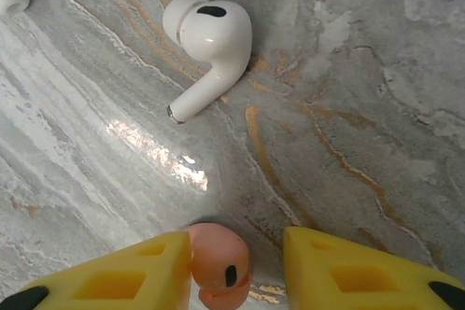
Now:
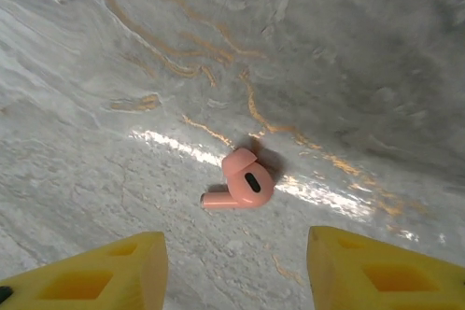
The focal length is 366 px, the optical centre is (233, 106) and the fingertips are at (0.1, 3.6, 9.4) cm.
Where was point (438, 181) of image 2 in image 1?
out of view
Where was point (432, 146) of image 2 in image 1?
out of view
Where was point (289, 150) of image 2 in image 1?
out of view
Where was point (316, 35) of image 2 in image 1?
out of view
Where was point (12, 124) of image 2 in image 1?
[37, 231]
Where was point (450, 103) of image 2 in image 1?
out of view
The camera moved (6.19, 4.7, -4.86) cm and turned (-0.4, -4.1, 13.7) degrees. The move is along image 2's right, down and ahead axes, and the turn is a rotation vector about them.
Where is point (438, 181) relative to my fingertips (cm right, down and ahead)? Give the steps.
Same point in image 1: out of view, so can't triangulate
Depth ≈ 11.4 cm
Right of the camera = (x − centre x) × depth / focal length = (438 − 233) × 11.4 / 366 = 6.4 cm
Down from the camera = (y − centre y) × depth / focal length = (181 − 106) × 11.4 / 366 = 2.3 cm
From the fingertips = (right, down, depth) − fingertips = (6.4, 2.3, 11.4) − (0.1, 3.6, 9.4) = (6.3, -1.3, 2.0) cm
Would closing now pinch that exact spot? no
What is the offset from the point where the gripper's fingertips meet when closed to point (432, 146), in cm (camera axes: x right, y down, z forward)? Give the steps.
Same point in image 1: out of view, so can't triangulate
Depth ≈ 11.2 cm
Right of the camera = (x − centre x) × depth / focal length = (432 − 233) × 11.2 / 366 = 6.1 cm
Down from the camera = (y − centre y) × depth / focal length = (146 − 106) × 11.2 / 366 = 1.2 cm
From the fingertips = (right, down, depth) − fingertips = (6.1, 1.2, 11.2) − (0.1, 3.6, 9.4) = (6.0, -2.4, 1.8) cm
Would closing now pinch that exact spot? no
